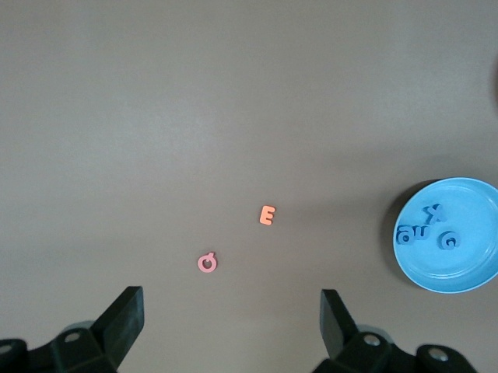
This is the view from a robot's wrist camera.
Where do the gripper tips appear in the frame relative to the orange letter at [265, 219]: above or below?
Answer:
In the frame, the gripper tips are below the orange letter at [265, 219].
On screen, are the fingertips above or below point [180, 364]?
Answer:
The fingertips appear above point [180, 364] in the photo.
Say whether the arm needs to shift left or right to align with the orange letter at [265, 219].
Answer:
Should be right.
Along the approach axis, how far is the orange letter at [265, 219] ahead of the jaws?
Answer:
35.5cm.
